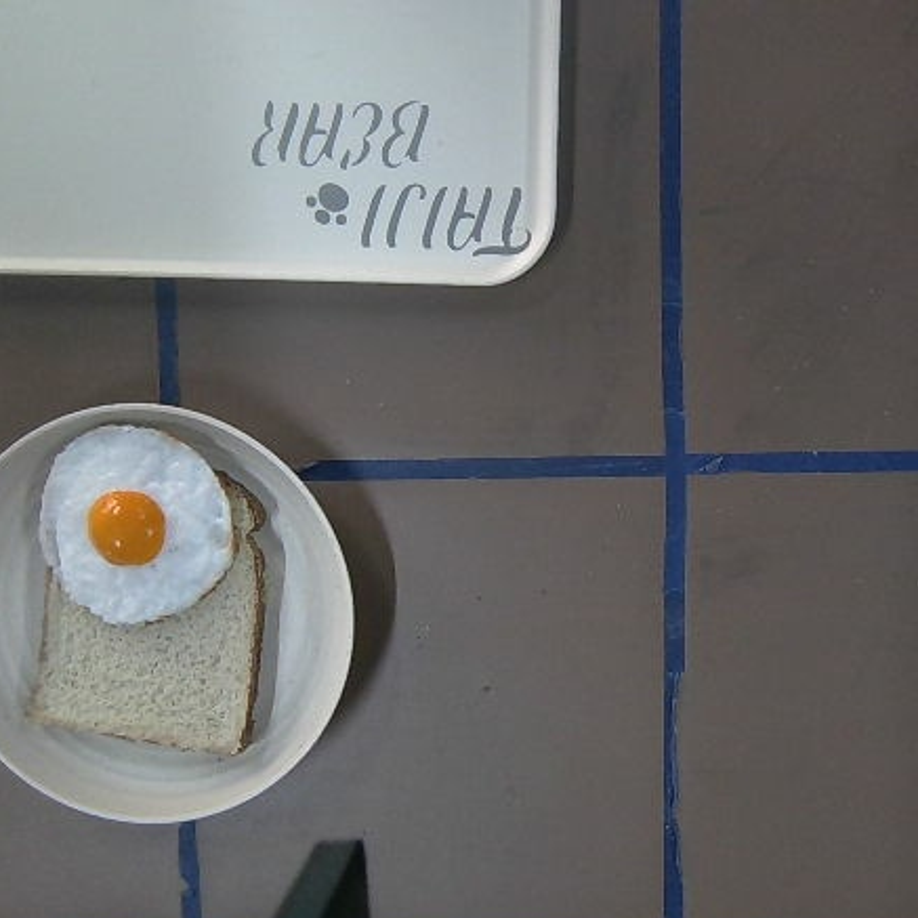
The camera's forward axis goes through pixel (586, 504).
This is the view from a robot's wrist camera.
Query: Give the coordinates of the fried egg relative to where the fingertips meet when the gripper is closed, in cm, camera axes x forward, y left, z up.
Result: (28.5, 21.7, 5.3)
